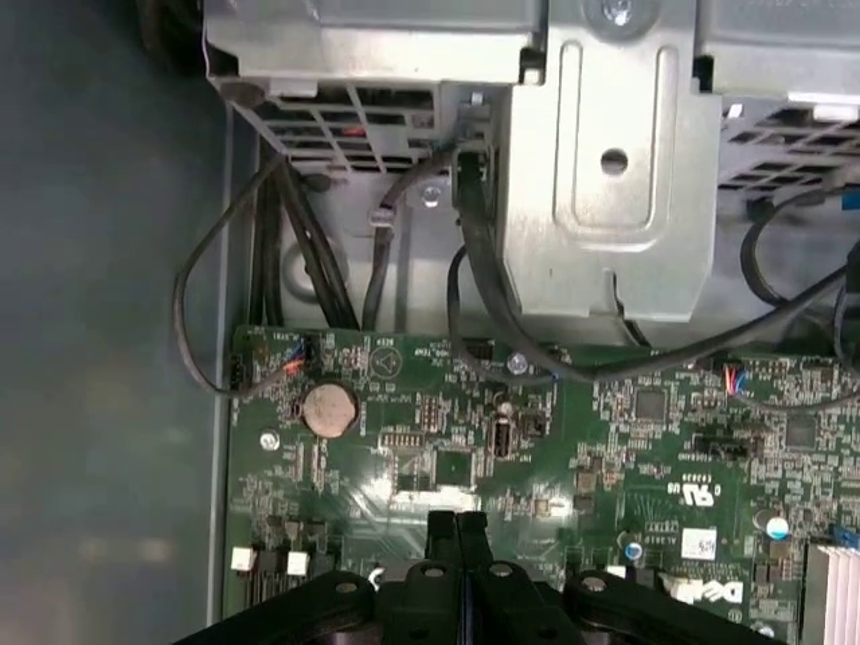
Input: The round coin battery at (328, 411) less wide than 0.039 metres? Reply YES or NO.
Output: YES
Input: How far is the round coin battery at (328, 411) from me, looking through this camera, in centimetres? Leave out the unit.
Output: 20.1
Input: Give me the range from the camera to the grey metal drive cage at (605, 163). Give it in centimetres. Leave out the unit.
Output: 12.3
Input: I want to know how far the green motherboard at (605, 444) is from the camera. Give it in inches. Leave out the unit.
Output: 8.1
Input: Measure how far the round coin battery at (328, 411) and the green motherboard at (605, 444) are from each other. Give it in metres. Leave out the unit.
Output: 0.106
